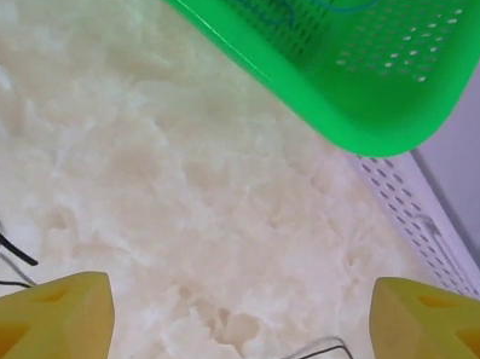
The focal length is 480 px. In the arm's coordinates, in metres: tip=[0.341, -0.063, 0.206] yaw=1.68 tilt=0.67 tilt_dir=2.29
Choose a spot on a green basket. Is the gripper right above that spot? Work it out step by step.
Green basket: at (223, 24)
Spot straight below the gripper: (45, 159)
Gap right in the picture ≈ 0.050 m
Gap up in the picture ≈ 0.065 m
Picture right, in the arm's axes = (cos(yaw), sin(yaw)) = (cos(1.68), sin(1.68)) = (-0.109, 0.994)
Picture up, in the arm's axes = (-sin(yaw), cos(yaw)) = (-0.994, -0.109)
Move = gap right × picture right + gap up × picture up = 0.050 × (-0.109, 0.994) + 0.065 × (-0.994, -0.109) = (-0.070, 0.043) m
Target = tip + move = (0.341, -0.063) + (-0.070, 0.043) = (0.271, -0.020) m
Length of the move = √((-0.070)² + 0.043²) = 0.082 m
Lined up (within 0.02 m)? 0.082 ≥ 0.02, so no
